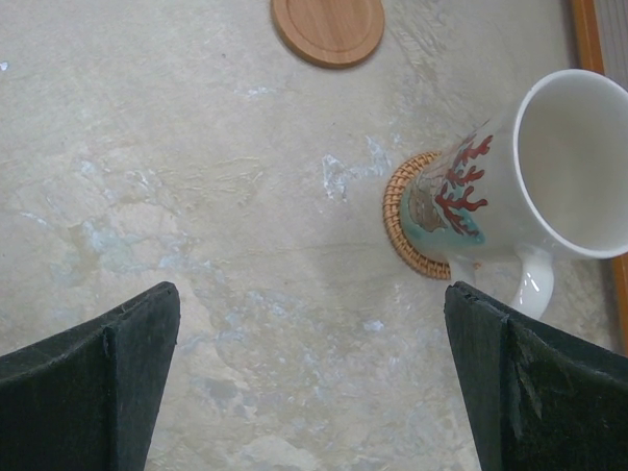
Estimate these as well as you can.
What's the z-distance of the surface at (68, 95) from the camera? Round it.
About 29 centimeters from the camera.
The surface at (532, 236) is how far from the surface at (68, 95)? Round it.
Best guess: 29 centimeters.
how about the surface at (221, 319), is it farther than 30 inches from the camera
no
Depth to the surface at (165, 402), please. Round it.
The camera is 28 centimeters from the surface at (165, 402).
